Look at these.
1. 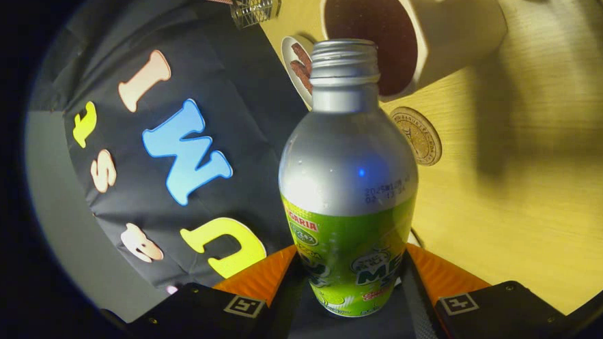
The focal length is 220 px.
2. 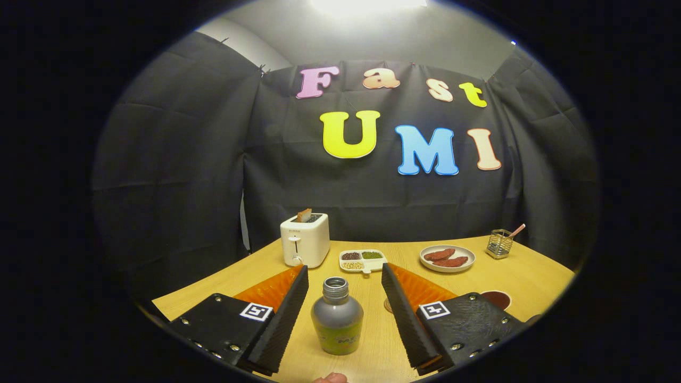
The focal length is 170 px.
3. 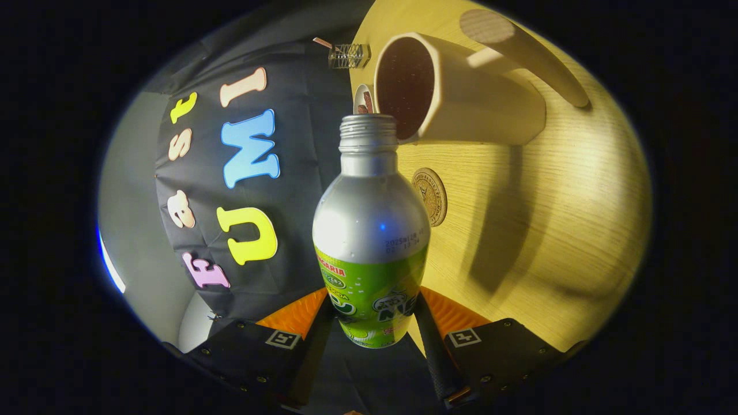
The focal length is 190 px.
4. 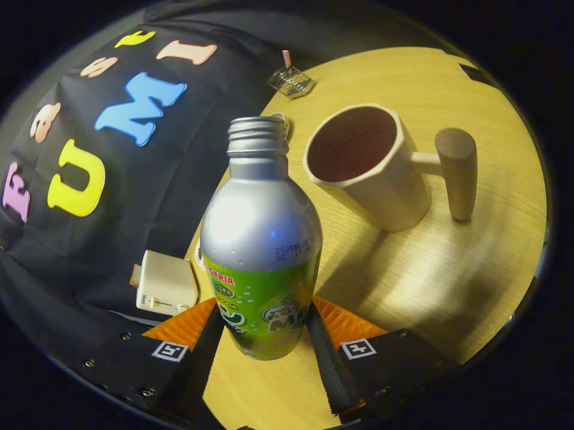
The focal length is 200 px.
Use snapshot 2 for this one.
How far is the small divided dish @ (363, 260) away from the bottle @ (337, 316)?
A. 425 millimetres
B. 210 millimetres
A. 425 millimetres

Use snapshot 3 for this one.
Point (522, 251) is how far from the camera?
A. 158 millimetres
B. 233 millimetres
A. 158 millimetres

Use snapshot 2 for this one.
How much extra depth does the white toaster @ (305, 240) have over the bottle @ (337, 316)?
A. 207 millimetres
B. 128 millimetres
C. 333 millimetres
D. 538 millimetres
C. 333 millimetres

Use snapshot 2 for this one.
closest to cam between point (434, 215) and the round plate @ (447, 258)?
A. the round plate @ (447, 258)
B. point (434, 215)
A. the round plate @ (447, 258)

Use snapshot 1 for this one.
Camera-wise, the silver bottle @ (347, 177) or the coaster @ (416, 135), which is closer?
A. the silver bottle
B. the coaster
A. the silver bottle

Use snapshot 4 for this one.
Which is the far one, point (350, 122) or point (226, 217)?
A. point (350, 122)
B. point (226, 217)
A. point (350, 122)

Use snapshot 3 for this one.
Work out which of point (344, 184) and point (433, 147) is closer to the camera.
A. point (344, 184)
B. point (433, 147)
A. point (344, 184)

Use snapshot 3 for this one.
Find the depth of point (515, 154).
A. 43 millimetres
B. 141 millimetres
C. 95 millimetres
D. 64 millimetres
B. 141 millimetres

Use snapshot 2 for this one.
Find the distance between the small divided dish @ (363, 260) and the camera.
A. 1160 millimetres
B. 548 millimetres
B. 548 millimetres

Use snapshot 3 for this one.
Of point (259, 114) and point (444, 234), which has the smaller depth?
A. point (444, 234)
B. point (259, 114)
A. point (444, 234)

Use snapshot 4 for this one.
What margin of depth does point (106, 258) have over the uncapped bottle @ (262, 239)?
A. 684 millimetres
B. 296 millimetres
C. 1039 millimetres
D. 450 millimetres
D. 450 millimetres

